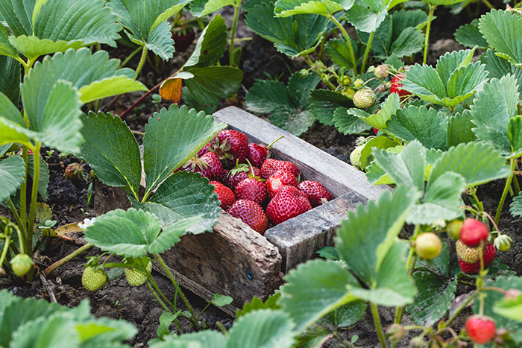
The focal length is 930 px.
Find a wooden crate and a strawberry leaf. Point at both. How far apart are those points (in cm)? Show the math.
Wooden crate: pixel (280, 243), depth ≈ 75.4 cm
Strawberry leaf: pixel (373, 232), depth ≈ 61.9 cm
Difference in the image plane ≈ 6.2 cm
Depth difference = 75.4 − 61.9 = 13.5 cm
Straight-line distance = √(difference in the image plane² + depth difference²) = √(6.2² + 13.5²) = 14.9 cm
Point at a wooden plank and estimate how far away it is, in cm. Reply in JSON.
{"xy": [302, 154], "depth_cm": 87.1}
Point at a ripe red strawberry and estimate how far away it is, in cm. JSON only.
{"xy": [287, 204], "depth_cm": 79.7}
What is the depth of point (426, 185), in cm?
66.0
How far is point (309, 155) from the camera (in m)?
0.869
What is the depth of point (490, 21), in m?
0.837
